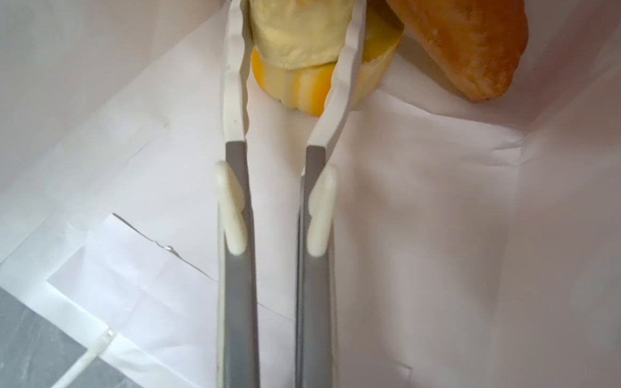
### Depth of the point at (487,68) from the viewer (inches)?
7.9

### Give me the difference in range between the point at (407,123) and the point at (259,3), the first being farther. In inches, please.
3.2

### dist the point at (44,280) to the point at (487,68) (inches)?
9.9

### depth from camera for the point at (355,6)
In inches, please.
6.5

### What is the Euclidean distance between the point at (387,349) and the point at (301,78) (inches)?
5.3

